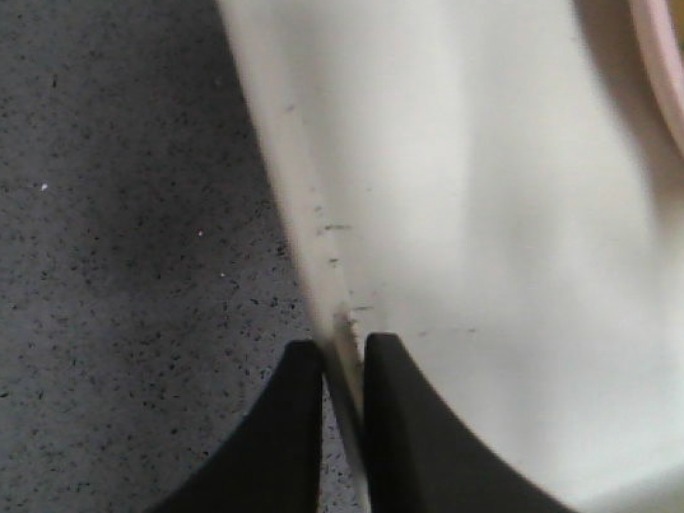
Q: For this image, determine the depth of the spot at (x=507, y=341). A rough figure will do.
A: 5 inches.
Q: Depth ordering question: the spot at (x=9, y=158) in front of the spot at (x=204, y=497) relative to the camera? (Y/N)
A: N.
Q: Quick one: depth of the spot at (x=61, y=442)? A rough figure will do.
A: 11 inches.
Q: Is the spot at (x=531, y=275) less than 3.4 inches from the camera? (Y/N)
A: N.
